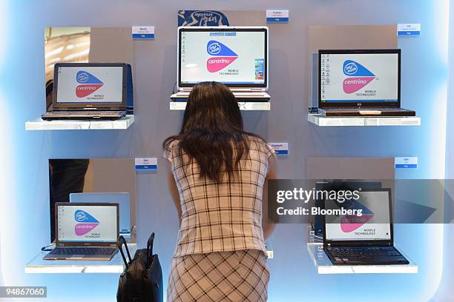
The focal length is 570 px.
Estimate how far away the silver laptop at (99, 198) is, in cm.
319.3
